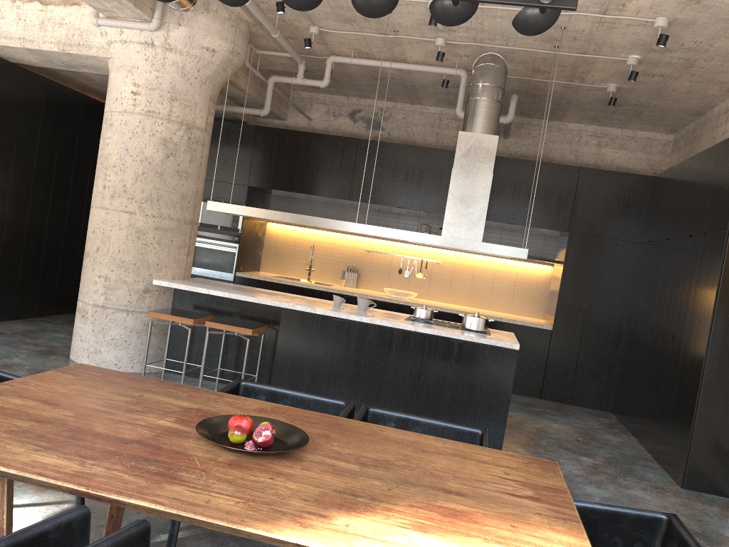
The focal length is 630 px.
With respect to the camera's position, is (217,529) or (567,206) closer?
(217,529)

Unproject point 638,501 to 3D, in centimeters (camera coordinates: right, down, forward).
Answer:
(207, 173, 478)

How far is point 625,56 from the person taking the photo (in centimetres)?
611

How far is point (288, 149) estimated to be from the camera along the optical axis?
8.71 meters

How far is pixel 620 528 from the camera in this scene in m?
2.49

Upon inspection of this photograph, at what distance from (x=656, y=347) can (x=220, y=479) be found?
18.8ft

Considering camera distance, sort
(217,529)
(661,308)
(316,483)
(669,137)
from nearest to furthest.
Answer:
(217,529) → (316,483) → (661,308) → (669,137)

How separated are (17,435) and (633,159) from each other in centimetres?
863

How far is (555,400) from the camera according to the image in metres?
8.11

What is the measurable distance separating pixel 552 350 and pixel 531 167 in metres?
2.36

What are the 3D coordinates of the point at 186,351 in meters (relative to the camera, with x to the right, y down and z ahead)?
(-1.60, 0.70, 5.70)

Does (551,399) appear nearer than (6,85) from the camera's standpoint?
No

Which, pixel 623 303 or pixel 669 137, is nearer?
pixel 623 303

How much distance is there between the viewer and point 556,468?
108 inches

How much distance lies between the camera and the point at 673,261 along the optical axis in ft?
21.4

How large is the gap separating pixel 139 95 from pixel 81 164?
3.09 m

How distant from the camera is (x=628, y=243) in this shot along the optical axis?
794cm

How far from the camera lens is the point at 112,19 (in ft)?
18.9

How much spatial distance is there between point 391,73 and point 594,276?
3.64 metres

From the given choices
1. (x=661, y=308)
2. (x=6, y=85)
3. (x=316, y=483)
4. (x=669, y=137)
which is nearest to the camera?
(x=316, y=483)

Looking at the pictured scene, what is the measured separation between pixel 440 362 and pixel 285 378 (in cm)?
144

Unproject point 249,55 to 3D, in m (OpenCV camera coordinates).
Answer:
(-1.39, -2.65, 7.66)

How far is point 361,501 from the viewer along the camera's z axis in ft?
6.75
